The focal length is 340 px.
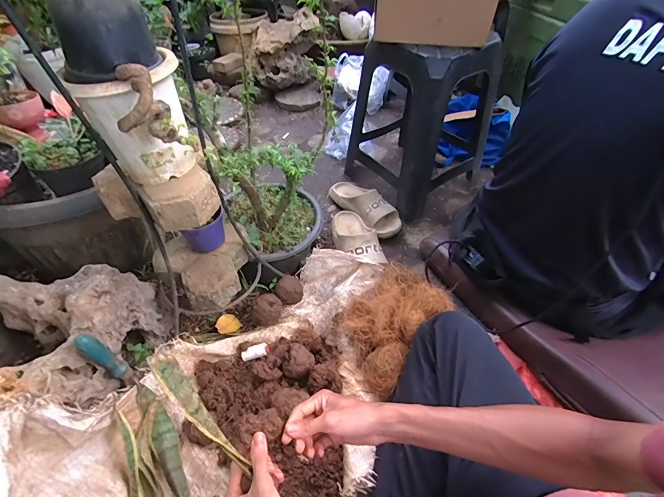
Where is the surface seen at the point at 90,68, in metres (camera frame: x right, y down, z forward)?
(-0.288, -0.215, 0.402)

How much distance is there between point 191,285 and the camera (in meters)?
0.658

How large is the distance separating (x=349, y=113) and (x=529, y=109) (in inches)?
26.90

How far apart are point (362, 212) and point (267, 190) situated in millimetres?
287

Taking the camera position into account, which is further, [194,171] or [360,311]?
[360,311]

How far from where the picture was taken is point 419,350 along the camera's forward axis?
59.8cm

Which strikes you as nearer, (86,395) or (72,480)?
(72,480)

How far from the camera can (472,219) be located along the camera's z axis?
0.791 meters

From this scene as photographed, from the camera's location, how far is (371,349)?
66.6cm

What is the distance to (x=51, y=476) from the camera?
464mm

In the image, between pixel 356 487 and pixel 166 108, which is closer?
pixel 166 108

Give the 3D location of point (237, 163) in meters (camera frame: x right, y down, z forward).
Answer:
(-0.168, -0.151, 0.602)

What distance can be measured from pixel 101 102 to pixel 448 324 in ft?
2.011

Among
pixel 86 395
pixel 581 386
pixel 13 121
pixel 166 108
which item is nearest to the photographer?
pixel 166 108

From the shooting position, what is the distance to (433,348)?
0.590 metres

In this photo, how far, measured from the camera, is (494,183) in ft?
2.201

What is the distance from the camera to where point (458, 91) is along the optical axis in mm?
1689

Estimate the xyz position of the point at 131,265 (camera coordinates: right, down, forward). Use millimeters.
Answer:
(-484, 42, 813)

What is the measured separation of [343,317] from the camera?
703mm

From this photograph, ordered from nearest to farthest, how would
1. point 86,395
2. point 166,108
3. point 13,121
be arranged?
point 166,108
point 86,395
point 13,121

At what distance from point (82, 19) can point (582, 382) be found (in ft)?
2.970

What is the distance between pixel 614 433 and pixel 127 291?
2.385 ft

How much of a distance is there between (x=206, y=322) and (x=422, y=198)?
681 millimetres
